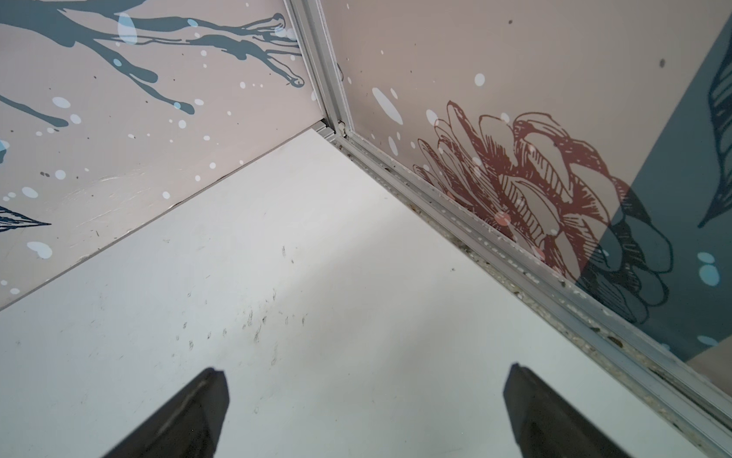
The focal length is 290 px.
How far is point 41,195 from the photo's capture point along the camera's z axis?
378mm

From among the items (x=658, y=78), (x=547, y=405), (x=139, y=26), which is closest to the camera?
(x=547, y=405)

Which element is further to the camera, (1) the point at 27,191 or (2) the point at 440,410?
(1) the point at 27,191

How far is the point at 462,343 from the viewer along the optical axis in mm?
233

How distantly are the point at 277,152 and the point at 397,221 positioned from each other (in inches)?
9.76

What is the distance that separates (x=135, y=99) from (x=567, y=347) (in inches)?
21.51

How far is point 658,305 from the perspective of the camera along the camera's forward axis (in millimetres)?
232

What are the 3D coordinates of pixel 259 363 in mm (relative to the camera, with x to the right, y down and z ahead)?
(-92, 108, 257)

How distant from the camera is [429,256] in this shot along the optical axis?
0.932 ft

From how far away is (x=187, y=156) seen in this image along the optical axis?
447mm

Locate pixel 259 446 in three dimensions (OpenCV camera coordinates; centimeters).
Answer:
(-7.8, 14.8, 22.0)

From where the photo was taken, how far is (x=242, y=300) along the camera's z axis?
0.300 metres

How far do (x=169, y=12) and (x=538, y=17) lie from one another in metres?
0.427

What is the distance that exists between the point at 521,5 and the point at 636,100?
0.296 ft

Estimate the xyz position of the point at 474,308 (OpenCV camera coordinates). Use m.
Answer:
(0.090, 0.061, 0.246)

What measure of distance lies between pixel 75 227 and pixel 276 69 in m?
0.364

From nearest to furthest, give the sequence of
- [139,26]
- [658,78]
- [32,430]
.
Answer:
[658,78]
[32,430]
[139,26]

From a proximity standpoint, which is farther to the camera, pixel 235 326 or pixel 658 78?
pixel 235 326

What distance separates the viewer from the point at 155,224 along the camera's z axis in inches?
16.07

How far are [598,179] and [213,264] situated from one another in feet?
1.236

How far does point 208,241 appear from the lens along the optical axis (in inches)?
14.37

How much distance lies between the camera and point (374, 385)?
22.8 cm
